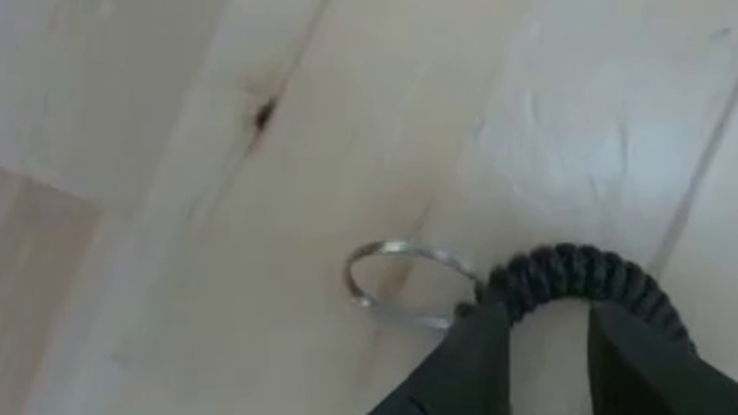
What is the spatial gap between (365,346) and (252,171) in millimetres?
36

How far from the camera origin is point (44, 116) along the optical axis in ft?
0.406

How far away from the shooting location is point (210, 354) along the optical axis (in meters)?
0.126

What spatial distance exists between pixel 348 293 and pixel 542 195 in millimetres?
38

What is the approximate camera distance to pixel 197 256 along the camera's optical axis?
0.410 feet

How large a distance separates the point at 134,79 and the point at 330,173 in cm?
3.5

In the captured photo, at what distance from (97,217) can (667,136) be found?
9.8 centimetres

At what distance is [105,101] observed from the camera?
0.405 feet

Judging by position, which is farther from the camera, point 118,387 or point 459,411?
point 118,387

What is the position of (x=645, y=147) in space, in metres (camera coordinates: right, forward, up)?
(0.049, 0.121, 0.011)

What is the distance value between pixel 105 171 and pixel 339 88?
0.040 metres

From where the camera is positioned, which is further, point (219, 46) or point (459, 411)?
point (219, 46)

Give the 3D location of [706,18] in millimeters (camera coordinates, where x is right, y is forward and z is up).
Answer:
(60, 119, 34)

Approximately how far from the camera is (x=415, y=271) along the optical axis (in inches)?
4.89

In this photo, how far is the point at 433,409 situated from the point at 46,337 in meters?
0.081

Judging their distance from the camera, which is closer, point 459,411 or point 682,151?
point 459,411

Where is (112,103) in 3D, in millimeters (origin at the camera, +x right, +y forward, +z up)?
(-41, 123, 17)

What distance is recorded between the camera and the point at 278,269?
0.125 m

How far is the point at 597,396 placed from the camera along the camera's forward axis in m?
0.094

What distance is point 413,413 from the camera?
0.230ft

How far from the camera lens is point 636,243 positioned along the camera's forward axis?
0.123 metres
